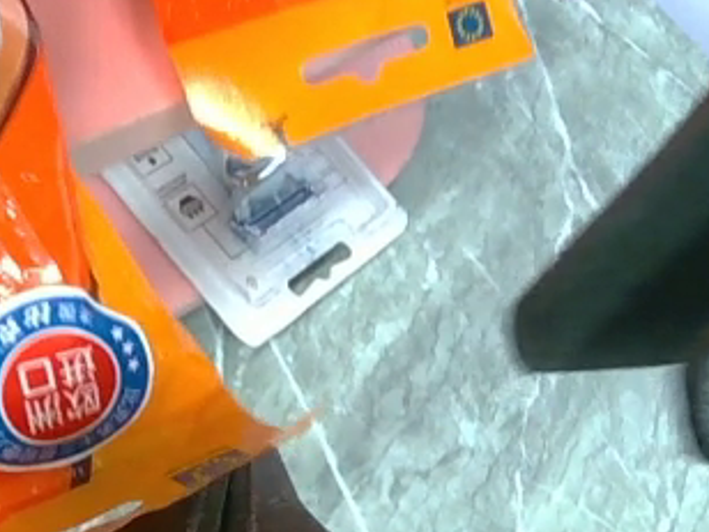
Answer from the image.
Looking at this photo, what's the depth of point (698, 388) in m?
0.104m
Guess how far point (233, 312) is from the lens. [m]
0.343m
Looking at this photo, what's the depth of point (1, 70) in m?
0.105m
